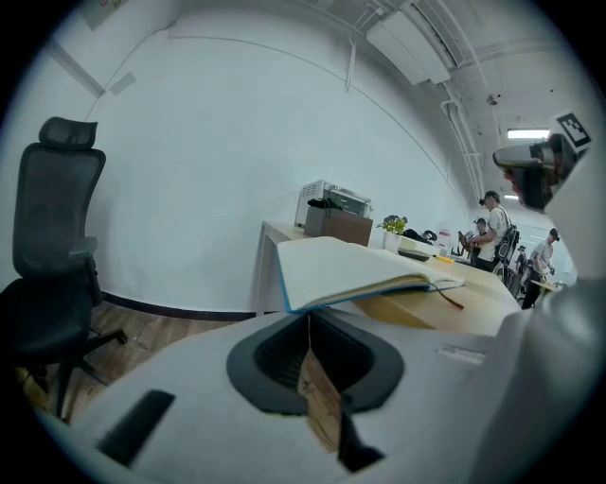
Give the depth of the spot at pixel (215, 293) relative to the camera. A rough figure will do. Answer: 0.81 m
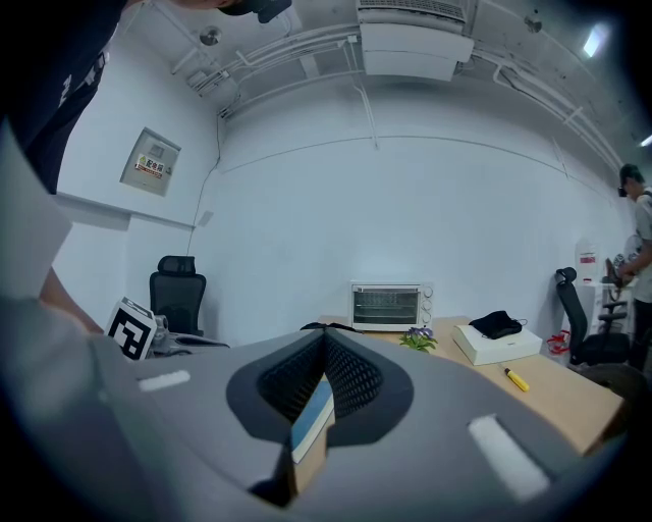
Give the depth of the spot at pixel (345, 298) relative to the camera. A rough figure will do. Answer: 1.00 m
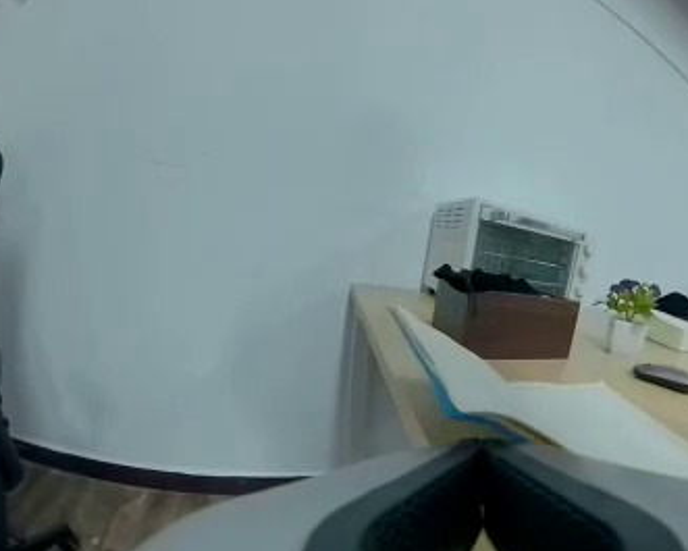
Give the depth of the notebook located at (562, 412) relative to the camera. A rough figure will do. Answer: 0.21 m
